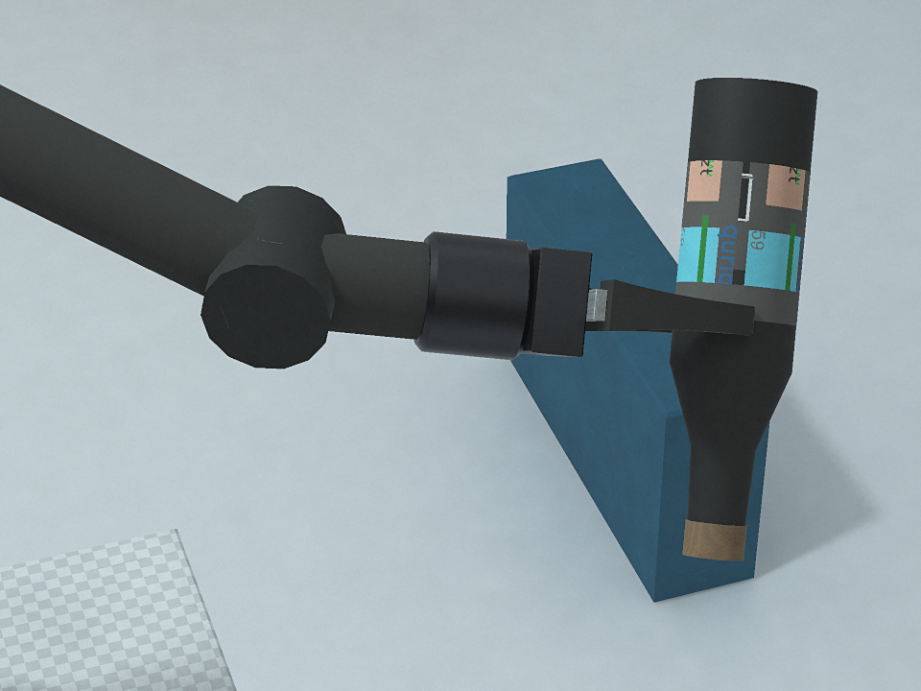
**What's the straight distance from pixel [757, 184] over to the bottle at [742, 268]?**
They're about 4.1 cm apart.

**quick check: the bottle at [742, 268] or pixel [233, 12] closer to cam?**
Going with the bottle at [742, 268].

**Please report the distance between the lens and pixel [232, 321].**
It's roughly 108.0 cm from the lens.

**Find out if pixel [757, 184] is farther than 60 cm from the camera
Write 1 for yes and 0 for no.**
1

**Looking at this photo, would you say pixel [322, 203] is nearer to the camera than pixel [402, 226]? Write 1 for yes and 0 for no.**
1

